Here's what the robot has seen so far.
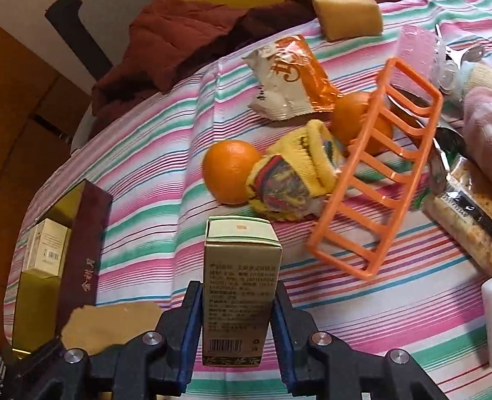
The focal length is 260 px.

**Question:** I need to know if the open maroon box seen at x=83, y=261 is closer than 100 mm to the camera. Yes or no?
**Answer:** no

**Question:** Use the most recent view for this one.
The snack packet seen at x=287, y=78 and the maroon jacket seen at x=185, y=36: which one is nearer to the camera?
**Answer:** the snack packet

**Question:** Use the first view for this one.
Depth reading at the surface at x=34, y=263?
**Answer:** approx. 327 mm

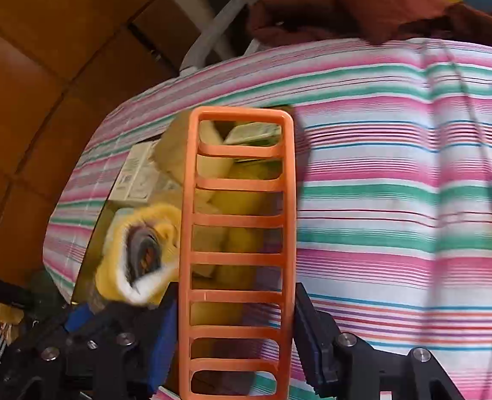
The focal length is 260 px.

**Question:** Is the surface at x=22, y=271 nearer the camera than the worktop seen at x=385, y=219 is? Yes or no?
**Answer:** no

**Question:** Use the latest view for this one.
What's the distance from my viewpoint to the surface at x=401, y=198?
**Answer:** approx. 195 mm

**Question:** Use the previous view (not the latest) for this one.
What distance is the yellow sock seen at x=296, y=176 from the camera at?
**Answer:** approx. 157 mm

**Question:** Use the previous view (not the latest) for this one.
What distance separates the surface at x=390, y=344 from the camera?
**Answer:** approx. 121 mm

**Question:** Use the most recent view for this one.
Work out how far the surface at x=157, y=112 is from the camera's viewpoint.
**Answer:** approx. 508 mm

